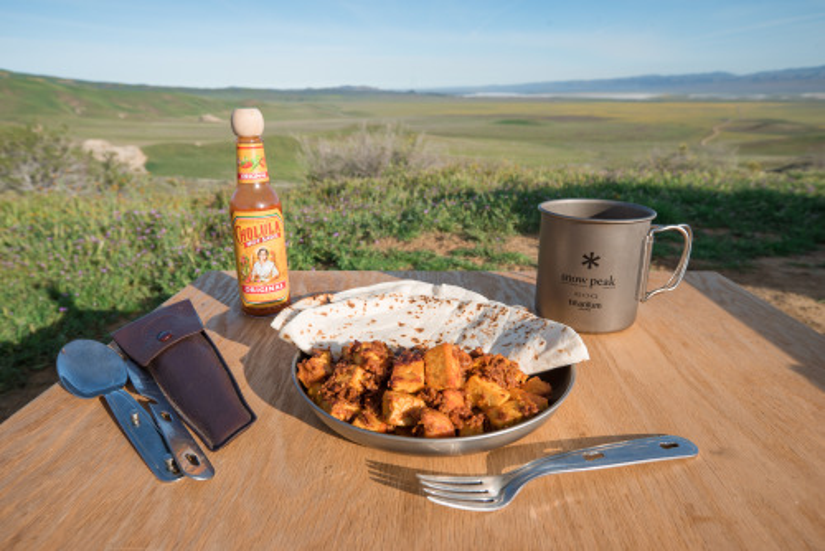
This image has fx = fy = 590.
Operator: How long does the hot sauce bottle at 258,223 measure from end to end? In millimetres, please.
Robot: About 163 millimetres.
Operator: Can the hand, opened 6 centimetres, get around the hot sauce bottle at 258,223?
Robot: Yep.
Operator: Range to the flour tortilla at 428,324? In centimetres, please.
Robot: About 42.3 centimetres.
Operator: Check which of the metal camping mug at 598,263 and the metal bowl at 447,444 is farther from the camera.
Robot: The metal camping mug.
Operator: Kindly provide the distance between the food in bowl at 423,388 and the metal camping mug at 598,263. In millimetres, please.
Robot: About 176 millimetres.
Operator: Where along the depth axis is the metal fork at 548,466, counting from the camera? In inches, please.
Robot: About 12.3 inches.
